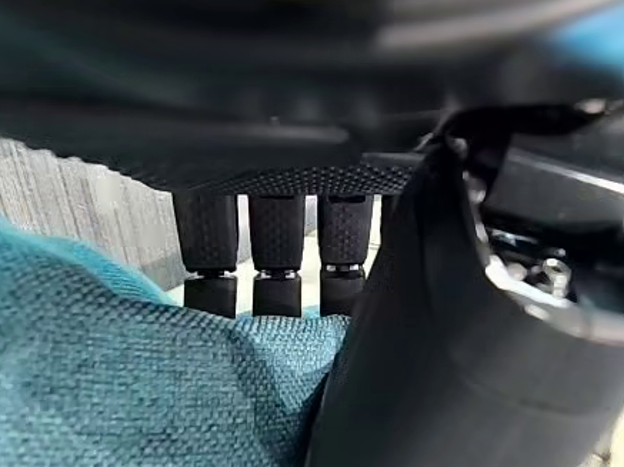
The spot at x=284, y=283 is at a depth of sixteen centimetres.
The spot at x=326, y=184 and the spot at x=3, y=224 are seven centimetres apart.
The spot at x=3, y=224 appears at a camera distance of ten centimetres.
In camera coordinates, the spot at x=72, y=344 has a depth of nine centimetres.
